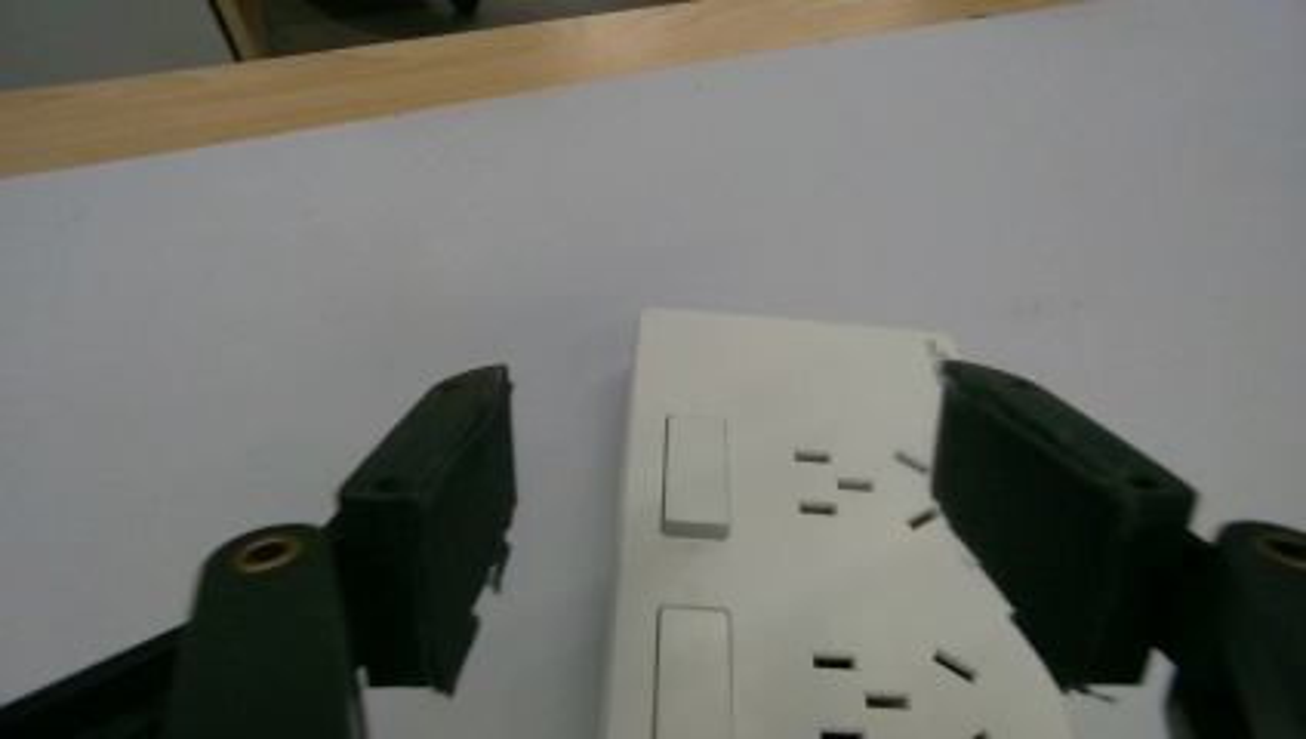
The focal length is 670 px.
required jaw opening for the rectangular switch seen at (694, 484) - 1.3 cm
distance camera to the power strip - 12.8 cm
